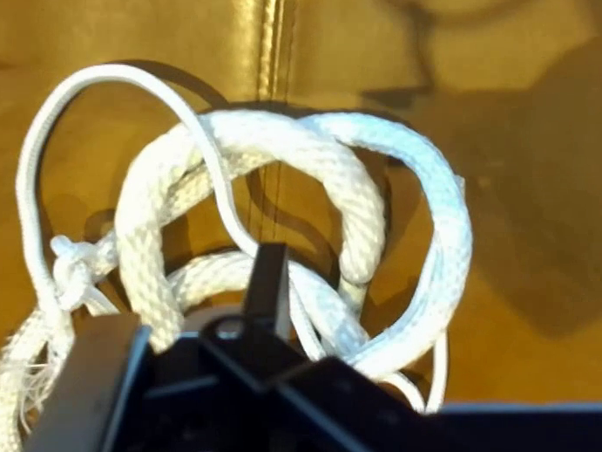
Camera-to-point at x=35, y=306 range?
30.5 cm
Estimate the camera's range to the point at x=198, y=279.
28.9 cm
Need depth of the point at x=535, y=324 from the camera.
30.0 cm
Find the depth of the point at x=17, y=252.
29.4 cm
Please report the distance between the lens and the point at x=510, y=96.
26.2 cm
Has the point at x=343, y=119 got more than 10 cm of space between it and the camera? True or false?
True
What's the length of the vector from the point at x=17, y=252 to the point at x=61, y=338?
4.3 cm
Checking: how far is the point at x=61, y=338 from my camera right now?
28.9 cm
